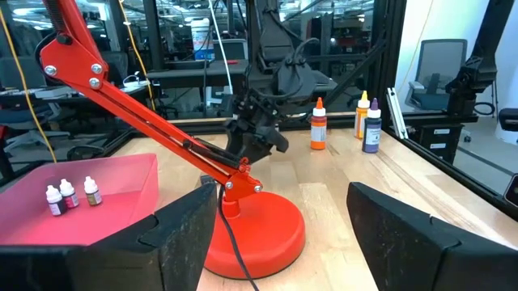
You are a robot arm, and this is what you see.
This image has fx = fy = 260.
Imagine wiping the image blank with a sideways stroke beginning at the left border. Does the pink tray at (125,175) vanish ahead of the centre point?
yes
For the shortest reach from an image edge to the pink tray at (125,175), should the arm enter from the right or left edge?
left
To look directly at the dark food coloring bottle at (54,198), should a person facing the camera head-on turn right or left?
right
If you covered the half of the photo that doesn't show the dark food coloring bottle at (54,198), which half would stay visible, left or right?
left
